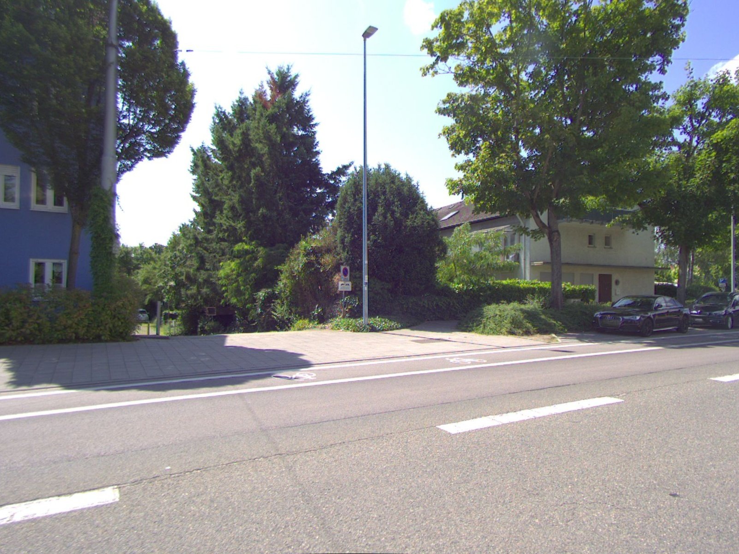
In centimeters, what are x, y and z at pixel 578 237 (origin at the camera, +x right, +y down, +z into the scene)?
(1458, -270, 3229)

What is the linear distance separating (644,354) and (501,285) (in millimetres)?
12396

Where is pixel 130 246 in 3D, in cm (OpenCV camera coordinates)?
(-3243, -393, 6072)

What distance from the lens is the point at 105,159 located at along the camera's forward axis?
462 inches

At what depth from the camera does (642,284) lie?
34920 mm

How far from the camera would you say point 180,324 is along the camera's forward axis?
142ft

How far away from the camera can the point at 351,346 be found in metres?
11.9

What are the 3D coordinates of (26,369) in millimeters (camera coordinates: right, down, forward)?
(-6329, 1637, 8208)

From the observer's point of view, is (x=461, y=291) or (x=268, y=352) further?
(x=461, y=291)

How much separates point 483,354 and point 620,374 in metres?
3.28

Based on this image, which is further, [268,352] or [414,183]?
[414,183]

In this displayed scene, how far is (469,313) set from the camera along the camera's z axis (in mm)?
17490

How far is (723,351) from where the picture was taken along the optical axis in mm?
10965

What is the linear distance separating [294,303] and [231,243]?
6.11m

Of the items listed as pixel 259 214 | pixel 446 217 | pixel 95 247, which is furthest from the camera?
pixel 446 217

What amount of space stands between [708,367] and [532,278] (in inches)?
794

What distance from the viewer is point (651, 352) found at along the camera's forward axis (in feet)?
35.5

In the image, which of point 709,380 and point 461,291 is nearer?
point 709,380

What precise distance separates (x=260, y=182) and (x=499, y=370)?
22484 millimetres

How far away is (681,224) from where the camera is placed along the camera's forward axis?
25665 millimetres

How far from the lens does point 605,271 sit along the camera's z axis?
1314 inches

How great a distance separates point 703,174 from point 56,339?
90.1 ft

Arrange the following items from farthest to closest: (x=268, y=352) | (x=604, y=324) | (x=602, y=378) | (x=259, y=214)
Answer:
(x=259, y=214), (x=604, y=324), (x=268, y=352), (x=602, y=378)
